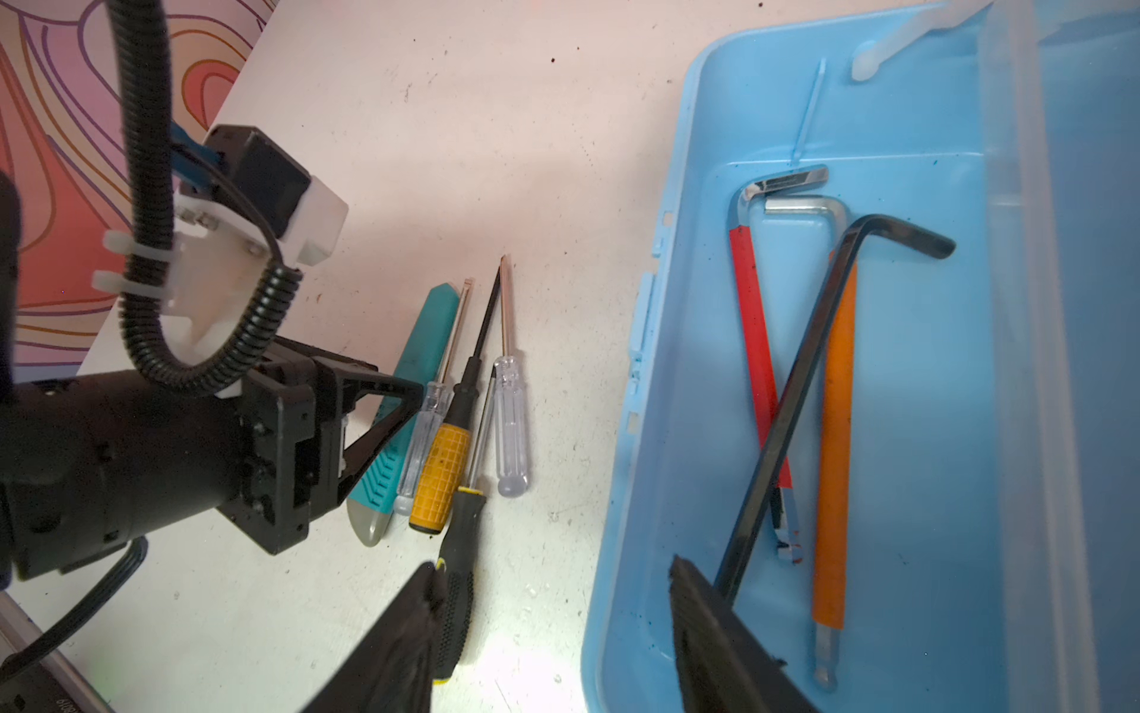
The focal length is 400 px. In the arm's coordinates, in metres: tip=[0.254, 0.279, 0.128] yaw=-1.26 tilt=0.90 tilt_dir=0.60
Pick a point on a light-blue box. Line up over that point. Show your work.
Light-blue box: at (640, 370)
Spot straight below the gripper: (589, 565)
Error right in the picture ≈ 0.023 m
Error up in the picture ≈ 0.062 m
Picture right, in the arm's axes = (cos(yaw), sin(yaw)) = (cos(-1.26), sin(-1.26)) = (0.306, -0.952)
Picture up, in the arm's axes = (-sin(yaw), cos(yaw)) = (0.952, 0.306)
Move = error right × picture right + error up × picture up = 0.023 × (0.306, -0.952) + 0.062 × (0.952, 0.306) = (0.066, -0.003) m
Goal = tip + move = (0.254, 0.279) + (0.066, -0.003) = (0.320, 0.276) m
Distance to move = √(0.066² + (-0.003)²) = 0.066 m
Lined up to begin with (within 0.02 m)? 0.066 ≥ 0.02, so no
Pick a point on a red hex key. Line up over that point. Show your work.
Red hex key: at (755, 346)
Spot straight below the gripper: (589, 565)
Error right in the picture ≈ 0.073 m
Error up in the picture ≈ 0.087 m
Picture right, in the arm's axes = (cos(yaw), sin(yaw)) = (cos(-1.26), sin(-1.26)) = (0.306, -0.952)
Picture up, in the arm's axes = (-sin(yaw), cos(yaw)) = (0.952, 0.306)
Move = error right × picture right + error up × picture up = 0.073 × (0.306, -0.952) + 0.087 × (0.952, 0.306) = (0.105, -0.043) m
Goal = tip + move = (0.254, 0.279) + (0.105, -0.043) = (0.359, 0.236) m
Distance to move = √(0.105² + (-0.043)²) = 0.113 m
Lined up to begin with (within 0.02 m)? 0.113 ≥ 0.02, so no
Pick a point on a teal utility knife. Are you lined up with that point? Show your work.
Teal utility knife: at (427, 334)
Spot straight below the gripper: (589, 565)
Error right in the picture ≈ -0.119 m
Error up in the picture ≈ 0.123 m
Picture right, in the arm's axes = (cos(yaw), sin(yaw)) = (cos(-1.26), sin(-1.26)) = (0.306, -0.952)
Picture up, in the arm's axes = (-sin(yaw), cos(yaw)) = (0.952, 0.306)
Move = error right × picture right + error up × picture up = -0.119 × (0.306, -0.952) + 0.123 × (0.952, 0.306) = (0.081, 0.151) m
Goal = tip + move = (0.254, 0.279) + (0.081, 0.151) = (0.335, 0.430) m
Distance to move = √(0.081² + 0.151²) = 0.171 m
Lined up (within 0.02 m)? 0.171 ≥ 0.02, so no
